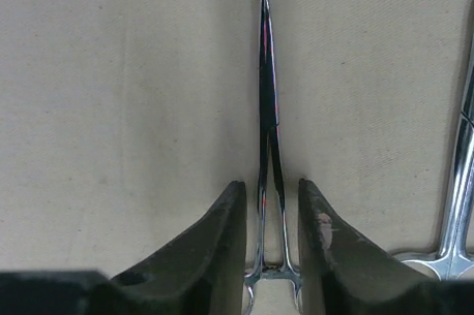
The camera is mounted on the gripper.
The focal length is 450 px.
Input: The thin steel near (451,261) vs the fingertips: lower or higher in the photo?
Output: Lower.
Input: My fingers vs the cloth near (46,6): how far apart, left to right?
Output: Left: 6.4 cm.
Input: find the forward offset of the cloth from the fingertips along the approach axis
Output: 2.8 cm.
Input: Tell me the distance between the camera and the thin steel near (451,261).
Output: 16.0 cm.
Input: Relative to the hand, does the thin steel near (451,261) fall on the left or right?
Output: Right.
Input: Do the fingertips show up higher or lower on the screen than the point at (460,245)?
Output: Higher.
